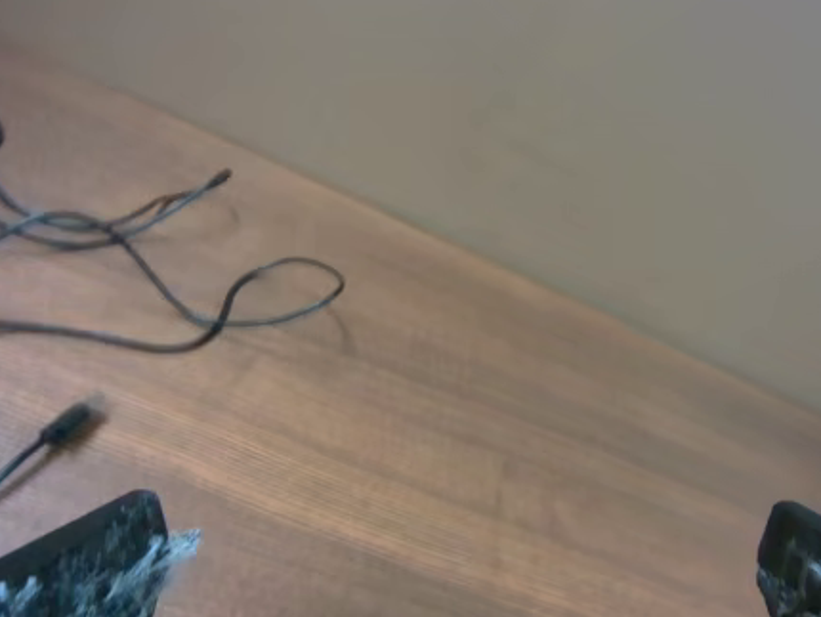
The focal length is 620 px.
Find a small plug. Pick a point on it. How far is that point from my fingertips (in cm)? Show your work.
Where the fingertips would meet: pixel (466, 528), depth ≈ 9.5 cm
Small plug: pixel (83, 415), depth ≈ 28.1 cm
Ahead = object depth − fingertip depth = 28.1 − 9.5 = 18.6 cm
Right of the fingertips ≈ -17.8 cm
Down from the fingertips ≈ 1.5 cm
Straight-line distance = √(ahead² + right² + down²) = √(18.6² + (-17.8)² + 1.5²) = 25.8 cm
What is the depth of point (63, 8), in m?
0.550
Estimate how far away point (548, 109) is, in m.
0.574
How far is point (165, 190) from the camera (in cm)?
47.3
